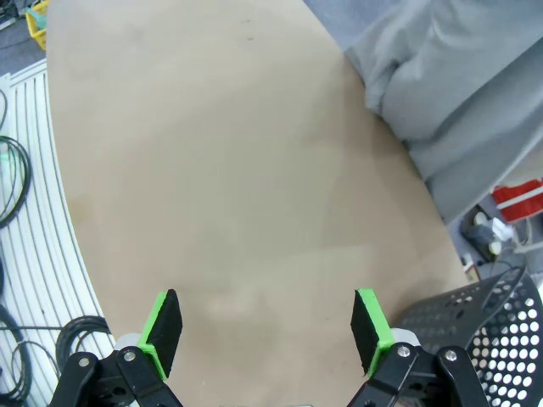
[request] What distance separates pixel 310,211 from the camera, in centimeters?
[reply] 48 centimeters
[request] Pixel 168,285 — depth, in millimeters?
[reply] 404 millimeters
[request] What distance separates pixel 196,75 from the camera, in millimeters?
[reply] 498 millimeters
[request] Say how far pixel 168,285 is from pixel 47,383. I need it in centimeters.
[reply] 37 centimeters
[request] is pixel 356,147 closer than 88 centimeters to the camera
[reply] yes
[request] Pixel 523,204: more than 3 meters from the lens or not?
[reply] no
